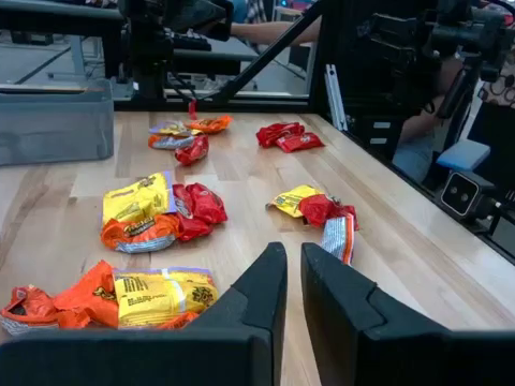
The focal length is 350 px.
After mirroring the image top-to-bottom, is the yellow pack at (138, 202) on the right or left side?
Left
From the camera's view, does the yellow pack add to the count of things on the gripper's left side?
Yes
